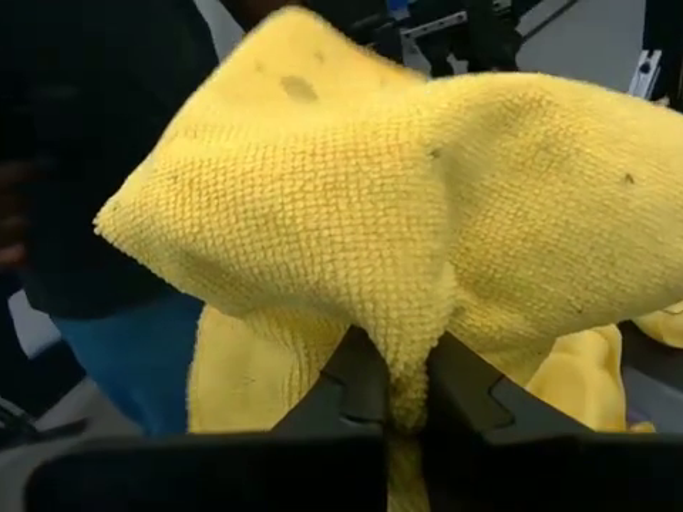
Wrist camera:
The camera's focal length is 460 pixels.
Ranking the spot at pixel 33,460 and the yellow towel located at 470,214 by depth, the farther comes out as the spot at pixel 33,460.
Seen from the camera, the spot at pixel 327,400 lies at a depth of 67 millimeters.
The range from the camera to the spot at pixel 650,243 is 99 millimeters.
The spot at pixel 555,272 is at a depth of 103 millimeters.
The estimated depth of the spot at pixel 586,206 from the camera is 100 millimeters.
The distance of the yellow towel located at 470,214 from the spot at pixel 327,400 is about 58 millimeters.
